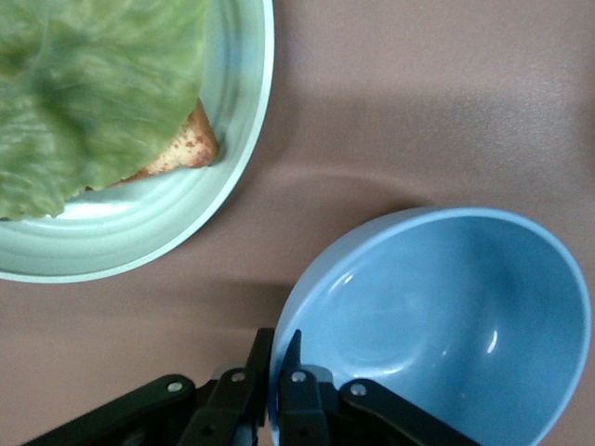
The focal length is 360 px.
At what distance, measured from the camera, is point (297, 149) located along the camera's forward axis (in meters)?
0.166

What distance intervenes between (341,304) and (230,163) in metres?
0.090

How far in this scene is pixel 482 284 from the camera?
178mm

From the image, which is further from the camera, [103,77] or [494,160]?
[494,160]

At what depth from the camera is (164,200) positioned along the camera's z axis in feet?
0.542

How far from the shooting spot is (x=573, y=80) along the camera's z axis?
0.158 m

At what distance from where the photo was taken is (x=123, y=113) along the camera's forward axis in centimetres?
13.0

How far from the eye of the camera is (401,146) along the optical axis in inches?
6.57

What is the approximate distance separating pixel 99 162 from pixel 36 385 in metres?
0.159

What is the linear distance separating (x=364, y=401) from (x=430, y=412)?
0.105 m

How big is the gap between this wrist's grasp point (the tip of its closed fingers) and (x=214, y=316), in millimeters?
49

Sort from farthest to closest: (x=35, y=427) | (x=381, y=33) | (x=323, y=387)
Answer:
(x=35, y=427) → (x=381, y=33) → (x=323, y=387)

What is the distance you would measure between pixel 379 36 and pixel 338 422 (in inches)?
5.82

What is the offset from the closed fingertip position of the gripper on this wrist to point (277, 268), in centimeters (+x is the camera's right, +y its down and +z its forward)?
(-0.1, -4.1, 2.2)

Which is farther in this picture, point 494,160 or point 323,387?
point 494,160

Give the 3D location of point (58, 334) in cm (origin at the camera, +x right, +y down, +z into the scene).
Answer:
(-13.4, 5.9, 19.7)

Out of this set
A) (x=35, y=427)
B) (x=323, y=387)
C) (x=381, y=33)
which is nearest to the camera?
(x=323, y=387)

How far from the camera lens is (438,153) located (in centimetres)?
16.8

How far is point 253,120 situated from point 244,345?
12.6cm

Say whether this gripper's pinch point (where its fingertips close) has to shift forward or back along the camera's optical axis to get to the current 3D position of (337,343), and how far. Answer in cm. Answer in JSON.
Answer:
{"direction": "forward", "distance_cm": 2.5}

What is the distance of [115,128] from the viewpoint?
0.132 meters

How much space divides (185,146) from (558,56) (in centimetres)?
16.3

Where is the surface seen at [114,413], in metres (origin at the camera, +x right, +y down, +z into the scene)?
(-0.051, 0.051, 0.098)

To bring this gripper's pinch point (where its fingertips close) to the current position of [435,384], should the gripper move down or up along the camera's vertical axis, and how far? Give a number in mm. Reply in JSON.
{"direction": "down", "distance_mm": 21}

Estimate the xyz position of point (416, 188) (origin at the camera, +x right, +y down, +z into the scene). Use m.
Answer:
(0.056, -0.019, 0.173)

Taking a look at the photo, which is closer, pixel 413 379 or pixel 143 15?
pixel 143 15

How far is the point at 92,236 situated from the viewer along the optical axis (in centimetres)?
16.8
